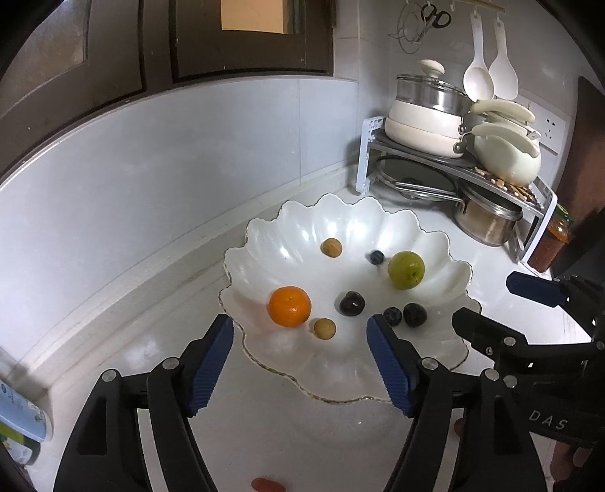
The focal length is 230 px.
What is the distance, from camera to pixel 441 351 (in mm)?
178

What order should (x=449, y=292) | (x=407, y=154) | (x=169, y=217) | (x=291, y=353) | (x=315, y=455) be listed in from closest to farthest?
1. (x=315, y=455)
2. (x=291, y=353)
3. (x=449, y=292)
4. (x=169, y=217)
5. (x=407, y=154)

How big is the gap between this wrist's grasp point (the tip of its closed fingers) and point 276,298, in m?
0.107

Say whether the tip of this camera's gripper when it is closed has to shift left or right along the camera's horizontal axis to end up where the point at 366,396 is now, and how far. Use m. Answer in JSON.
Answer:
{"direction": "right", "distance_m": 0.049}

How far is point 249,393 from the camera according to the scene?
198mm

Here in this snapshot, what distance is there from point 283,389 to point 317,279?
14.5cm

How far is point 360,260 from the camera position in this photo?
32.0 centimetres

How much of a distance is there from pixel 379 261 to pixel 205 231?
249 mm

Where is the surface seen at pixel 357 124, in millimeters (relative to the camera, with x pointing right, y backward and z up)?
(130, -456, 300)

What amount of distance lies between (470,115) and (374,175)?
0.848ft

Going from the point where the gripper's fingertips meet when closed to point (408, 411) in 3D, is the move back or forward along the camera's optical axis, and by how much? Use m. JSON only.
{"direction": "back", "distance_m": 0.072}

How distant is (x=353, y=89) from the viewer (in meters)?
0.385

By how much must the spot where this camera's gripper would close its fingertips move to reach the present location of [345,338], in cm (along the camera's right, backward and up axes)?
(4.9, -10.7, -5.3)

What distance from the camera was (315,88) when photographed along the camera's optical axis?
0.321 metres

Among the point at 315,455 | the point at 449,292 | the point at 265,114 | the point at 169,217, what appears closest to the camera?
the point at 315,455

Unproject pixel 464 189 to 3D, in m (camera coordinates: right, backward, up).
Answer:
(0.313, -0.351, 0.130)

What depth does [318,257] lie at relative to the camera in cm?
32.2

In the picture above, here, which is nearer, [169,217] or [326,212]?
[169,217]

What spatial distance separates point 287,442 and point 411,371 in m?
0.166

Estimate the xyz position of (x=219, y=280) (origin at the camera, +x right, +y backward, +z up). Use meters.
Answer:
(-0.112, -0.309, -0.032)

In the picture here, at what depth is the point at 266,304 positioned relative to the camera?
25.2 cm

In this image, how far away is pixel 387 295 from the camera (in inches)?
10.89

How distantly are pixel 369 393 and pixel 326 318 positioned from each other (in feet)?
0.376

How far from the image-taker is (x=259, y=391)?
7.87 inches

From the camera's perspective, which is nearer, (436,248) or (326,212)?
(436,248)

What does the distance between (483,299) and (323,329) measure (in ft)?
0.840

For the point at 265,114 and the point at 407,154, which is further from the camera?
the point at 407,154
